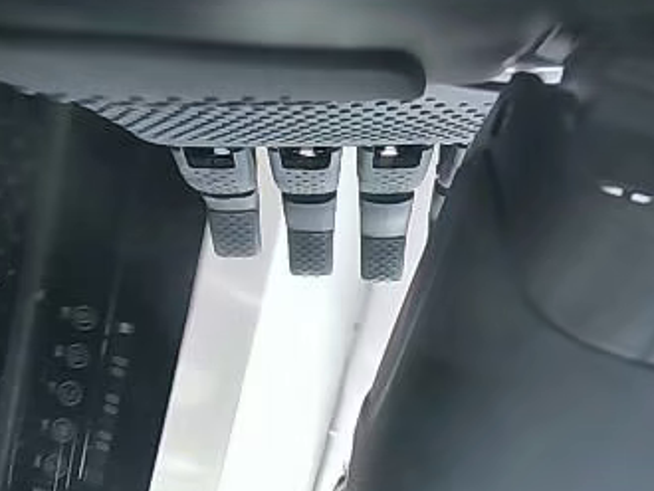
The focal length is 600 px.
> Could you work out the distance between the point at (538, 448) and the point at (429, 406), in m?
The distance is about 0.012 metres.
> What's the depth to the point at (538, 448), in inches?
About 2.4 inches from the camera.
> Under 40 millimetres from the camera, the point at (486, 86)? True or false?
false
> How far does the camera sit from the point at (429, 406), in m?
It's about 0.066 metres away.
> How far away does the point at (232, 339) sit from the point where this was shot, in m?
Looks like 0.322 metres.
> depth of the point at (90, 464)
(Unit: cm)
Roughly 37.8 centimetres from the viewpoint.
